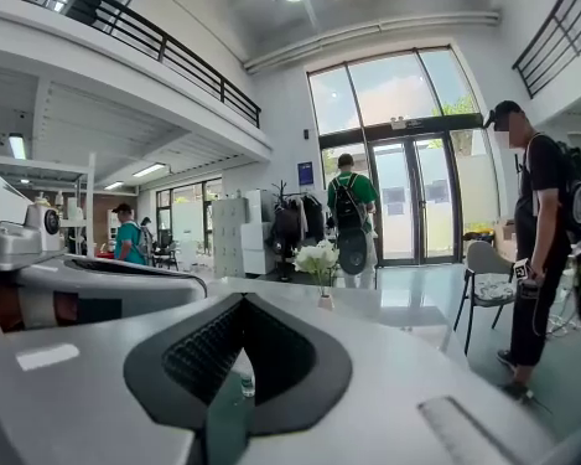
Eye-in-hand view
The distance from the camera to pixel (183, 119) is 1.69 m.
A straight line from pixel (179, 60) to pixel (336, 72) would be 3.25 m long.
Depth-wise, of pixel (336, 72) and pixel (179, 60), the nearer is pixel (179, 60).
